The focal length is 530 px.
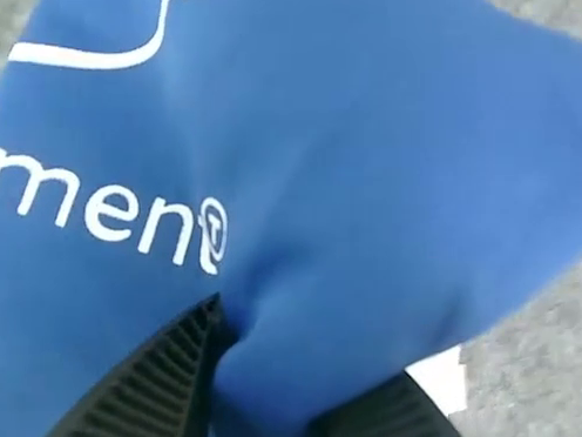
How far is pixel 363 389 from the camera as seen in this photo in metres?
0.102

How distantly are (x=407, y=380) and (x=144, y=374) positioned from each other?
50 mm

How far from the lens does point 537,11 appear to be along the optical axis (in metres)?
0.195

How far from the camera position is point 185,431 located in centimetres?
8.8

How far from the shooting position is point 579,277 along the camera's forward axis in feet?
0.649

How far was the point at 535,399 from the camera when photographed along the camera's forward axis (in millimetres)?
195

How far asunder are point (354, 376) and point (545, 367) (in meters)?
0.127

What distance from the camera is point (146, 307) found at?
136 millimetres

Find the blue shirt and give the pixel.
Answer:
(324, 118)

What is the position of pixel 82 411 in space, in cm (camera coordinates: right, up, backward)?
(-3.4, -3.2, -8.7)

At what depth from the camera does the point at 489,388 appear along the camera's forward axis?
0.631 ft

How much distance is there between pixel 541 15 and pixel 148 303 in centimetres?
17.1

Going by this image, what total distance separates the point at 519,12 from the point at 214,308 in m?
0.157

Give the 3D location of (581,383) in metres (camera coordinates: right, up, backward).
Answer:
(0.109, -0.062, -0.197)

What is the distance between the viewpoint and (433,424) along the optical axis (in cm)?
8.9

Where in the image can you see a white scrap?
(435,375)
